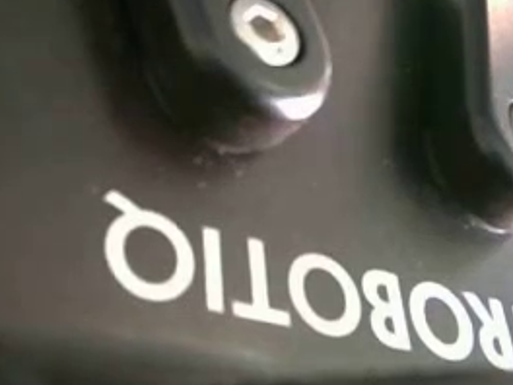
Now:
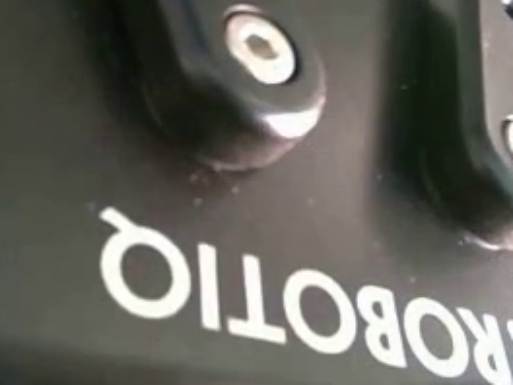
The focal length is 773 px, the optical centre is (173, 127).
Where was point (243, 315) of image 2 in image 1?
moved
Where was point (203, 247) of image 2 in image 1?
moved
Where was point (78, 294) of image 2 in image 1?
moved
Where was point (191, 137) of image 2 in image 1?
moved
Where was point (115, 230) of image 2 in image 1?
moved
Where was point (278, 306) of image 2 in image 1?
moved
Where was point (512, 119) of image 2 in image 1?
moved
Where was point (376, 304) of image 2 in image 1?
moved
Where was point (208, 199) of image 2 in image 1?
moved
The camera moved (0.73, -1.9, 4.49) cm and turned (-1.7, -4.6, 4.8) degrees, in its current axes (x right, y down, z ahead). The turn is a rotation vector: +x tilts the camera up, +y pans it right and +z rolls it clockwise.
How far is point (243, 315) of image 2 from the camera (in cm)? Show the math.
In image 1: it moved, so can't triangulate
Estimated depth ≈ 7.7 cm
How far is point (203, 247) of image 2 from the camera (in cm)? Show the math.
In image 1: it moved, so can't triangulate
Estimated depth ≈ 7.8 cm
